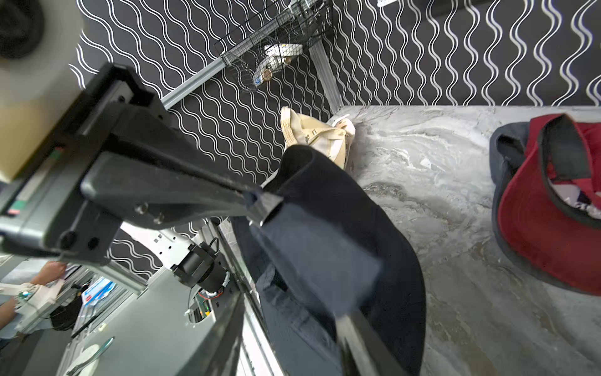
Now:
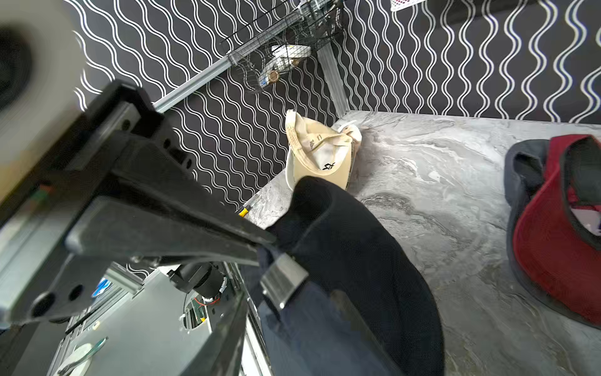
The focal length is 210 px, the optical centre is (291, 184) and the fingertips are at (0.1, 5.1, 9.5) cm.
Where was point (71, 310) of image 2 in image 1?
[91, 259]
